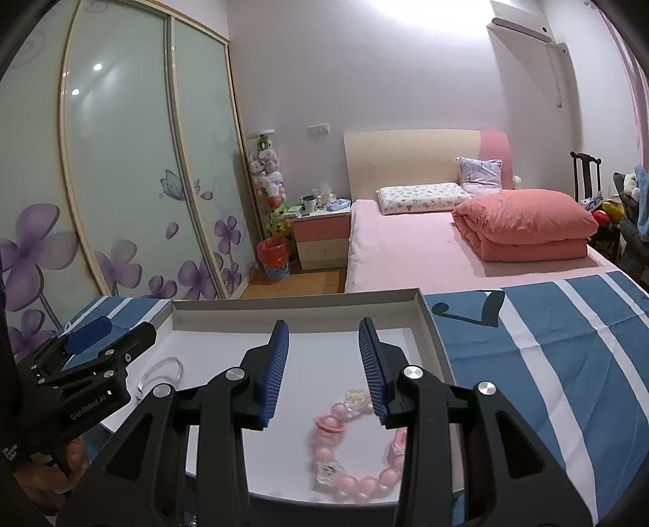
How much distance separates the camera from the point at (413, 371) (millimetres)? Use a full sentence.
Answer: The point at (413, 371) has a depth from the camera of 75 mm.
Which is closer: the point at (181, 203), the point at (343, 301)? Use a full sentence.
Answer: The nearer to the camera, of the point at (181, 203) and the point at (343, 301), is the point at (343, 301).
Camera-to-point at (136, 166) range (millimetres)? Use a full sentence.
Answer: Looking through the camera, the point at (136, 166) is about 905 mm away.
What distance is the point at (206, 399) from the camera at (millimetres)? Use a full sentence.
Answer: Relative to the camera, the point at (206, 399) sits at a depth of 62 mm.
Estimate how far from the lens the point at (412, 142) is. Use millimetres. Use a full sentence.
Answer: The point at (412, 142) lies at roughly 1711 mm from the camera.
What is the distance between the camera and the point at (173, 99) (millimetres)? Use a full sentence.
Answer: Relative to the camera, the point at (173, 99) sits at a depth of 1046 mm.
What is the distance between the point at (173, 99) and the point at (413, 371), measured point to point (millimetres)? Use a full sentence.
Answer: As the crow flies, the point at (173, 99) to the point at (413, 371) is 1682 mm.
